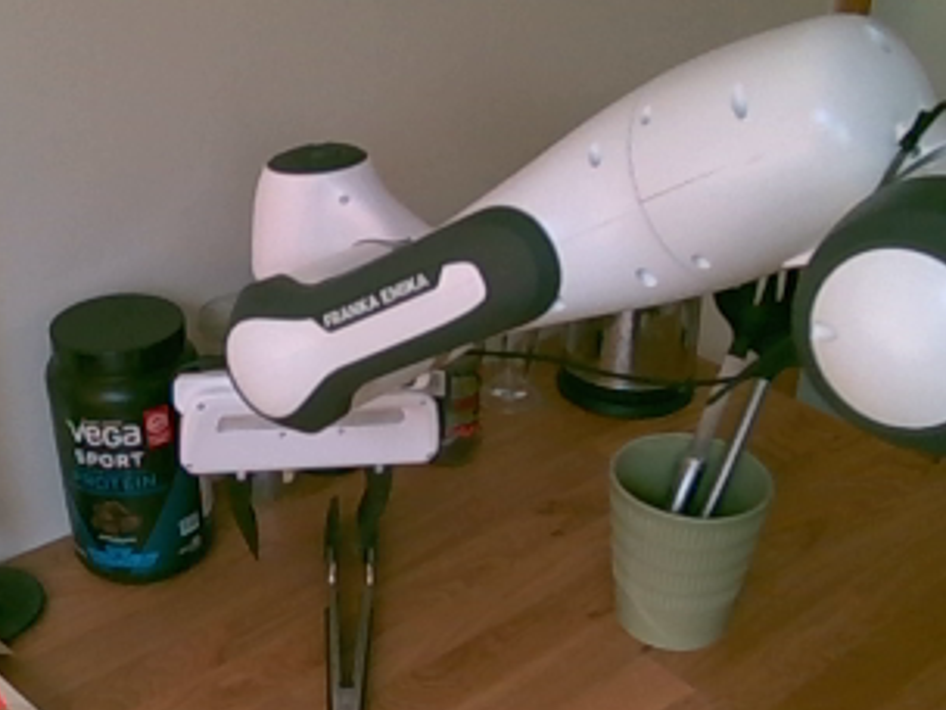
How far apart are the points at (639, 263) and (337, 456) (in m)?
0.400
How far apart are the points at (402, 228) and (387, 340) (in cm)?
14.4
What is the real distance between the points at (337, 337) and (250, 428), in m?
0.247
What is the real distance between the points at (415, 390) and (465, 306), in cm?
27.6
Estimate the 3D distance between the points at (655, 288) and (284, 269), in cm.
29.9
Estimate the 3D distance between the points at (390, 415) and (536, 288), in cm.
34.2
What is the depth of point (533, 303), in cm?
61.9
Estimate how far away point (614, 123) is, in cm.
59.9
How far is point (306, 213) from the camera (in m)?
0.812
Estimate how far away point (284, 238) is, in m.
0.825
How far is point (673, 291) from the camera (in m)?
0.612
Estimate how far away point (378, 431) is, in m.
0.948
